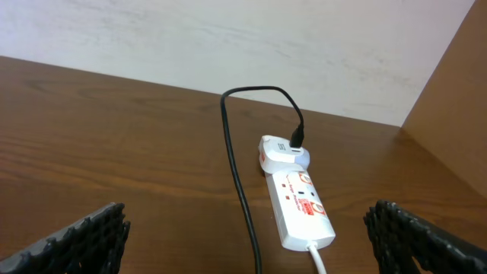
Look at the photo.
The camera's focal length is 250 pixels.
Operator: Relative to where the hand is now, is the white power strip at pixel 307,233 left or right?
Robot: Right
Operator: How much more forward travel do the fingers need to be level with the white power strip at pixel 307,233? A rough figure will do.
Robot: Around 14 centimeters
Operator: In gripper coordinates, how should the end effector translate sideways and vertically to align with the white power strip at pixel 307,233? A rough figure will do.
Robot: 7 centimeters right, then 15 centimeters down
